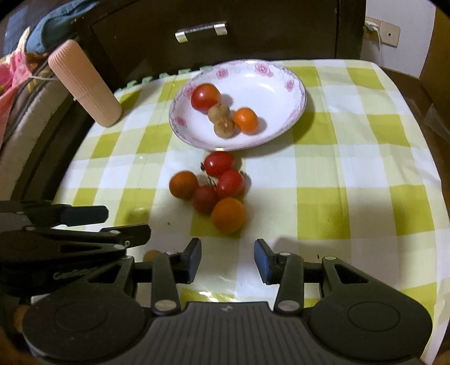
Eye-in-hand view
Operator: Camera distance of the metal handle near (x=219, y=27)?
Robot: 25.4cm.
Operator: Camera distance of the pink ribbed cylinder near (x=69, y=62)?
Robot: 19.9cm.
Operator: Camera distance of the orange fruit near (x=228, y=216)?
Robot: 19.3cm.
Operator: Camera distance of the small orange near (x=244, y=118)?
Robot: 22.6cm.
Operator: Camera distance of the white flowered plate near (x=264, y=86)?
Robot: 27.7cm.
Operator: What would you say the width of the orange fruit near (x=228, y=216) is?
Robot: 3.2cm.
